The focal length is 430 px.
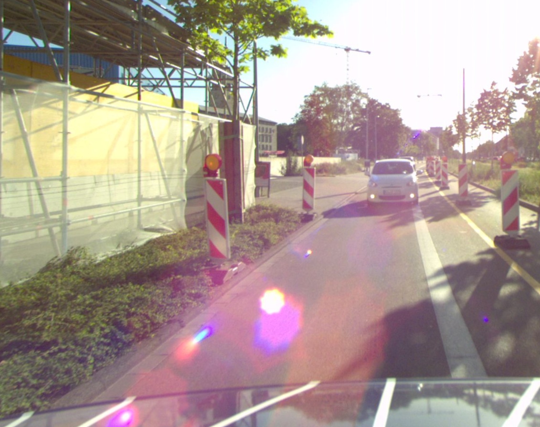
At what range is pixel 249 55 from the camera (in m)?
8.34

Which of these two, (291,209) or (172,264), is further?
(291,209)

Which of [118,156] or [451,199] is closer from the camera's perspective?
[118,156]

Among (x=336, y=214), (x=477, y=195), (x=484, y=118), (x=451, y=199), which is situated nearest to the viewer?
(x=336, y=214)

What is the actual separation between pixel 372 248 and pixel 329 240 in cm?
125

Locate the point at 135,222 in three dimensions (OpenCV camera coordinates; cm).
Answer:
(-173, 9, 692)

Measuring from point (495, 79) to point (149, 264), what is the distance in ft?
74.8

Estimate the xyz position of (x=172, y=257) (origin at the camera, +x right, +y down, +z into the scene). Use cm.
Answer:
(-121, 57, 675)

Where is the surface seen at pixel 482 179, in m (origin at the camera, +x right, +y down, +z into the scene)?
(11.49, -1.67, 21.42)

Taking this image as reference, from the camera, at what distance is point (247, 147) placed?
10912 millimetres

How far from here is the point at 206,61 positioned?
9406 millimetres

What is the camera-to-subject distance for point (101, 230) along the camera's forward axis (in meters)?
6.26

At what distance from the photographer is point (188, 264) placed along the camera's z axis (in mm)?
6311

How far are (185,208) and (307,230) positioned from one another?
9.46 feet

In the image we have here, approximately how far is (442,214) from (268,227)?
5.01 m

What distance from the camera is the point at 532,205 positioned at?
11.3 metres

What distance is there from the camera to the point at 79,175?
19.1 feet

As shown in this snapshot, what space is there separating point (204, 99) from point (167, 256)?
478 centimetres

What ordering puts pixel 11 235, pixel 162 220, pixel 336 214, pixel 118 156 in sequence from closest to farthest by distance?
pixel 11 235 < pixel 118 156 < pixel 162 220 < pixel 336 214

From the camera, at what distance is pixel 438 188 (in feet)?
64.6

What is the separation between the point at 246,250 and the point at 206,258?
62.0 inches

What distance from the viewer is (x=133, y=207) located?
8147 mm

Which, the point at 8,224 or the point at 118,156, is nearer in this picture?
the point at 8,224
